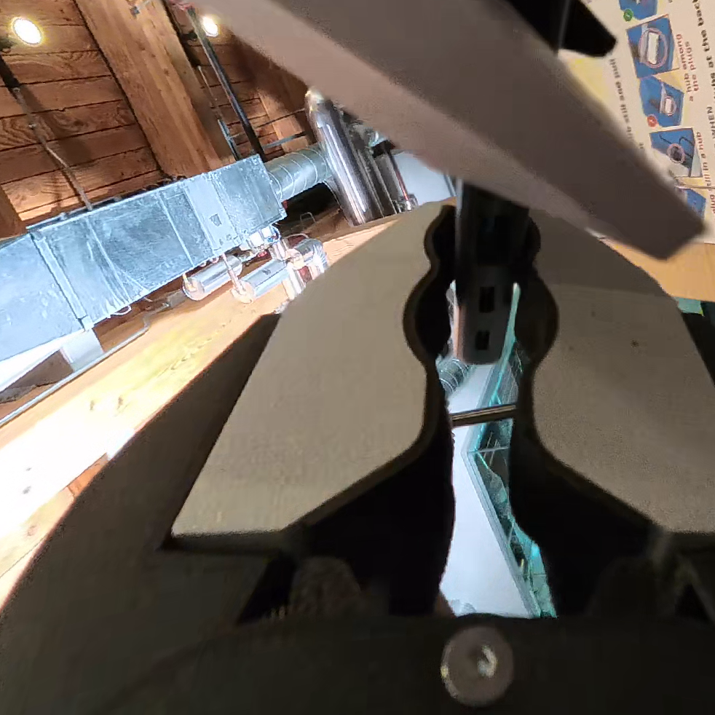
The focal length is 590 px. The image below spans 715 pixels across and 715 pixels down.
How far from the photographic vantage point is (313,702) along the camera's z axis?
0.054 metres

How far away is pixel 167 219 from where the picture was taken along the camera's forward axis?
2.223 meters

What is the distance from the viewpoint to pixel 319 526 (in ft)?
0.229

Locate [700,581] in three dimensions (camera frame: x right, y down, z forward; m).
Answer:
(0.035, 0.022, 0.057)

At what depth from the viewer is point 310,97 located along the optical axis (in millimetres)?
3011

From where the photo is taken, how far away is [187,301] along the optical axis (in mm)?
2944

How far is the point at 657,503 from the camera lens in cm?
6.3

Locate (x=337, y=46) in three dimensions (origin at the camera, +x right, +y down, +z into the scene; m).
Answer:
(-0.001, -0.022, 0.039)

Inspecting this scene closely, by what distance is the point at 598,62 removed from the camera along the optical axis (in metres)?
0.294

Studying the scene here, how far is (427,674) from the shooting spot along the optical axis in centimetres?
5.4

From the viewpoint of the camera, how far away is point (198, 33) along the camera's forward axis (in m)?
2.978
